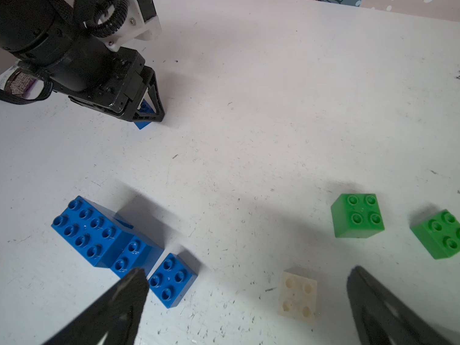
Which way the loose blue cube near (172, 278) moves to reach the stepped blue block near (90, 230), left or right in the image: left.
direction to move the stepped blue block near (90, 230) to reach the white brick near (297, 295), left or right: right
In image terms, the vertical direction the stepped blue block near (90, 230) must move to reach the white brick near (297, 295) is down.
